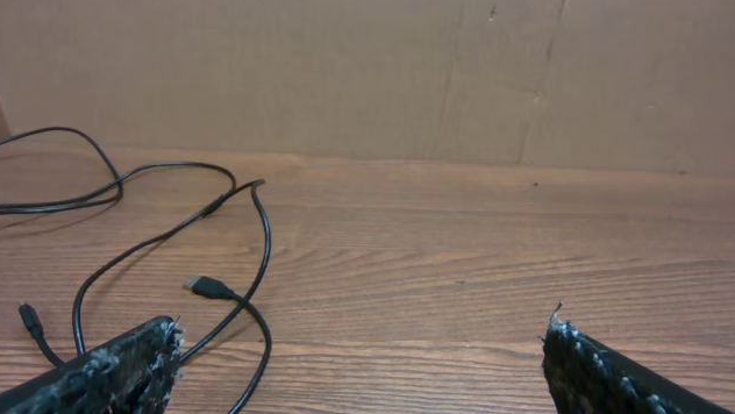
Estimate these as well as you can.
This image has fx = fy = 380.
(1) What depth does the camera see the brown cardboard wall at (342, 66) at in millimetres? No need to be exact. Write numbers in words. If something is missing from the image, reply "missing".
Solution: five hundred fifty-eight millimetres
